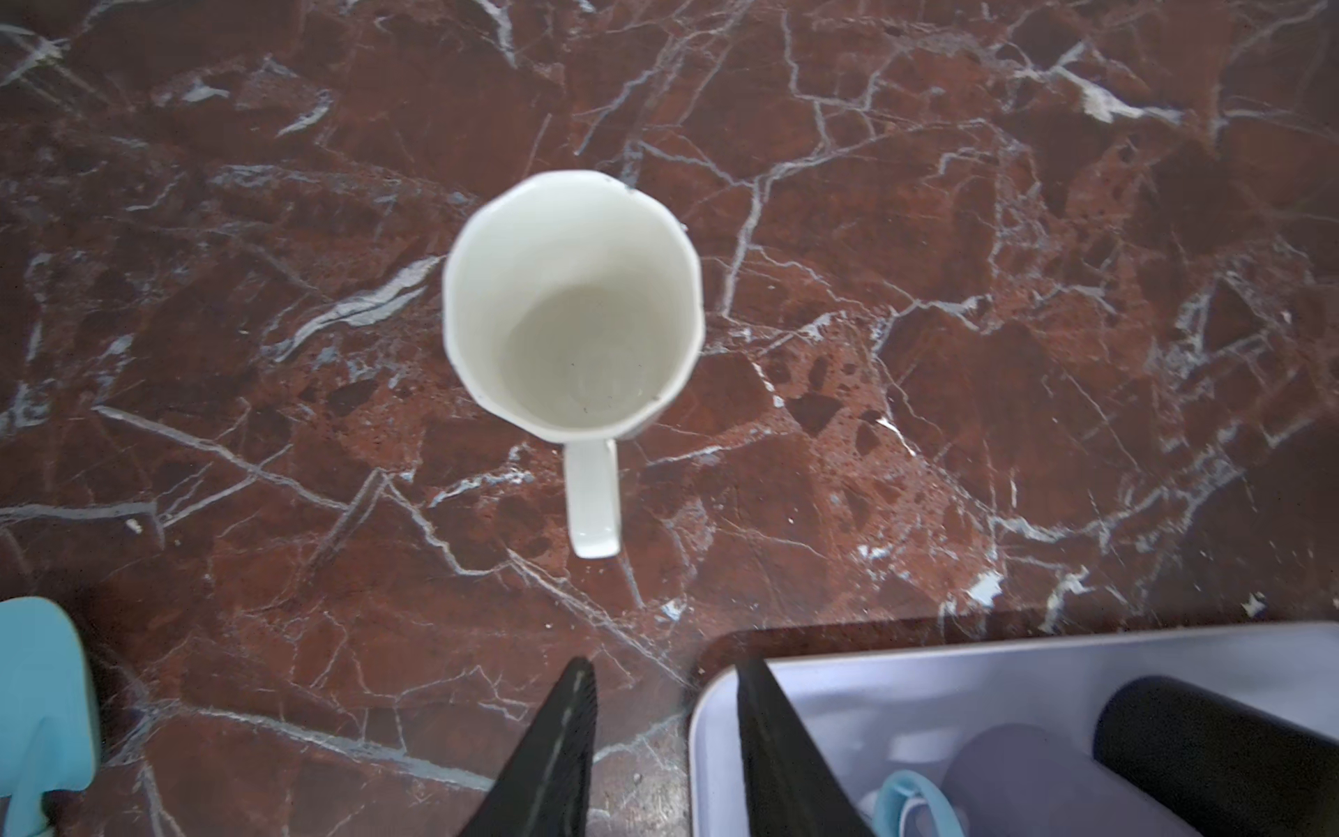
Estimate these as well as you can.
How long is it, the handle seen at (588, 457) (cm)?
It's 3.8 centimeters long.
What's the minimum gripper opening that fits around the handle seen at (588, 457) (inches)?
0.7 inches
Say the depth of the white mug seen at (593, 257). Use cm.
Its depth is about 20.0 centimeters.
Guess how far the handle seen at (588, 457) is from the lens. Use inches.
About 6.1 inches from the camera.
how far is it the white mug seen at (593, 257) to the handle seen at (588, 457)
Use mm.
roughly 89 millimeters
